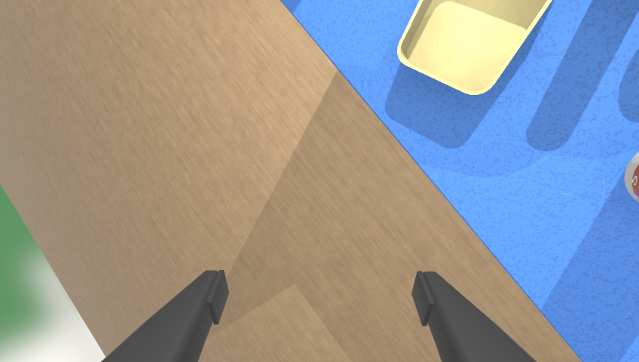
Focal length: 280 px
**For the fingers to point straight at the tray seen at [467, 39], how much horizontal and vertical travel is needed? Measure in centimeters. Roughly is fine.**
right: 14 cm and up: 9 cm

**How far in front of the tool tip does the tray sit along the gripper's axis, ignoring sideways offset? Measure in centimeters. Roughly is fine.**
approximately 22 cm

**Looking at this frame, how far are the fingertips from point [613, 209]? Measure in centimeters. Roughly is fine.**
approximately 30 cm

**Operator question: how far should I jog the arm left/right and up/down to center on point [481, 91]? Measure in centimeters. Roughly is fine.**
right: 15 cm and up: 5 cm

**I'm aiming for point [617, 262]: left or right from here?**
right

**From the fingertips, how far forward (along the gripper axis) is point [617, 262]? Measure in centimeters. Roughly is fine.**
approximately 10 cm

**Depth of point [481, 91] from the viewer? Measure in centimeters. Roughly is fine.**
approximately 25 cm

